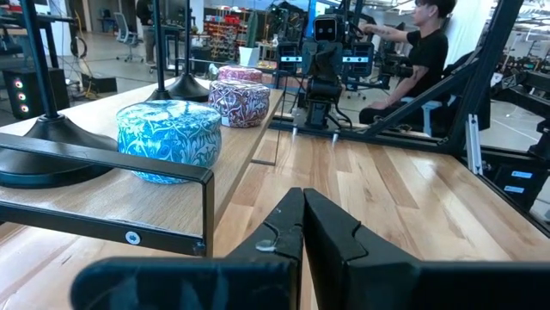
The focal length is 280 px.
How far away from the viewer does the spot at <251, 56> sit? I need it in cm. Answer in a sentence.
The spot at <251, 56> sits about 191.0cm away.
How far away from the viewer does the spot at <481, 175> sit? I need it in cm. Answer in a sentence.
The spot at <481, 175> sits about 63.2cm away.
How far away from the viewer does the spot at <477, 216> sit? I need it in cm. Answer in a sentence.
The spot at <477, 216> sits about 46.6cm away.
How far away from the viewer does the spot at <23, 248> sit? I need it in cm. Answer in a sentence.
The spot at <23, 248> sits about 30.3cm away.
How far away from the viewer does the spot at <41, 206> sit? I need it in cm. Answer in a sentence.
The spot at <41, 206> sits about 14.5cm away.
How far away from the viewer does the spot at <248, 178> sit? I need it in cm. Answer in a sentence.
The spot at <248, 178> sits about 50.1cm away.
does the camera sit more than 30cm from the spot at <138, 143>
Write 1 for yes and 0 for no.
0
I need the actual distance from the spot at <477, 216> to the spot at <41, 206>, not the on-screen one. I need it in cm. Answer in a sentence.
I get 56.8cm.
